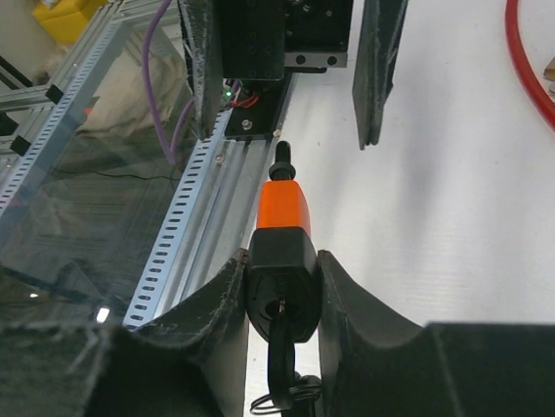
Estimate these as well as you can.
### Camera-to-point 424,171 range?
Around 373 millimetres

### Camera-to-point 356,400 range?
Around 61 millimetres

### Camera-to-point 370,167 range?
Around 399 millimetres

